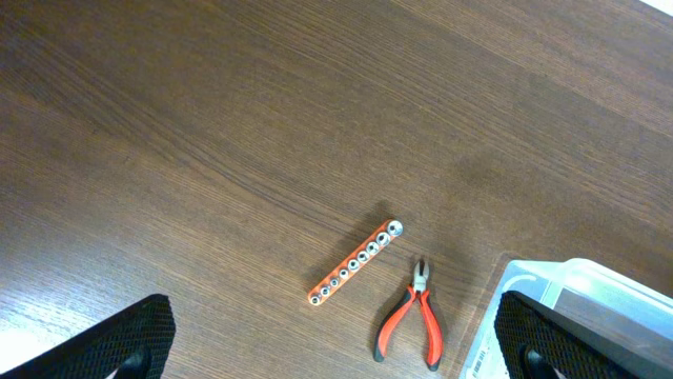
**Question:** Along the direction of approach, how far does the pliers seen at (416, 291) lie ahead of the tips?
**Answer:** 203 millimeters more.

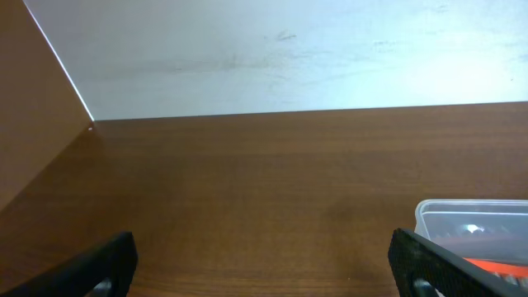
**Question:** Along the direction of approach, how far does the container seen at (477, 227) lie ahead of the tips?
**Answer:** 152 millimeters more.

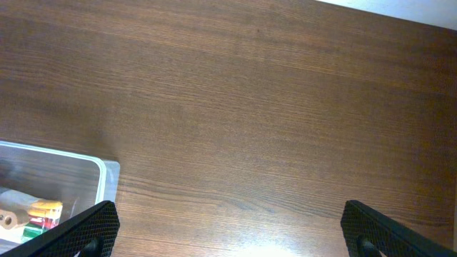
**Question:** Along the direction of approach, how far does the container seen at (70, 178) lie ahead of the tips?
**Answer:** 241 millimeters more.

